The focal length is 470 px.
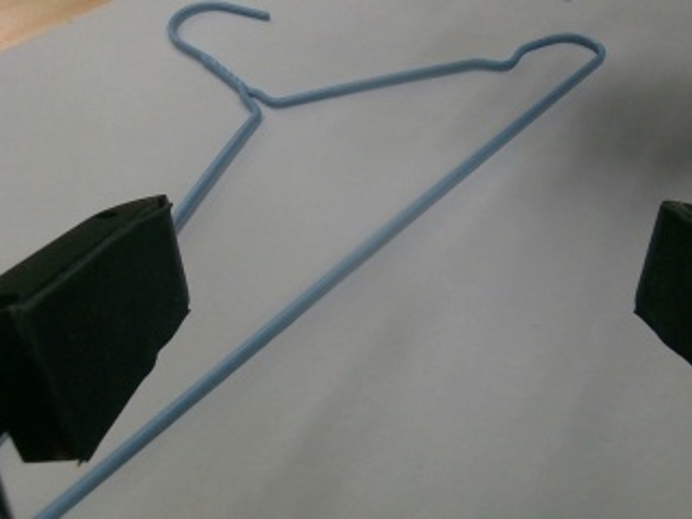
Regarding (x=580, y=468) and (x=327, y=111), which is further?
(x=327, y=111)

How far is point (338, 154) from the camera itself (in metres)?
0.244

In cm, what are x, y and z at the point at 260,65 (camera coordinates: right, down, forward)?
(-4.9, -11.2, 27.7)

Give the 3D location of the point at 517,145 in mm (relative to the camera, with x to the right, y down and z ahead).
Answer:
(94, -62, 249)

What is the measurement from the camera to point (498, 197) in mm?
231

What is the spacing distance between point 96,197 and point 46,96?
7.9 cm

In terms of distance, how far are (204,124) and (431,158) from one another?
0.121 m

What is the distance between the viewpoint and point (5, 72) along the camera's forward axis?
0.270 meters

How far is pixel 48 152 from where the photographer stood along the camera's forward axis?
0.242m

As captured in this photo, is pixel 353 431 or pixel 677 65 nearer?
pixel 353 431

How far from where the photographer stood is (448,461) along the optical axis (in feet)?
0.556

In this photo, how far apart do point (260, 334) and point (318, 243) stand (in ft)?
0.163

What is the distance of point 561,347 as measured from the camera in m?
0.192

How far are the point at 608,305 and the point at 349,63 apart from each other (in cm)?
19.5

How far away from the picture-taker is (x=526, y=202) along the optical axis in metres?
0.230

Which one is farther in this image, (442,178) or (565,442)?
(442,178)

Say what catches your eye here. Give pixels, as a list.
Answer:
- hanger (381, 232)

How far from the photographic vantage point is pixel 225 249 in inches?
8.47
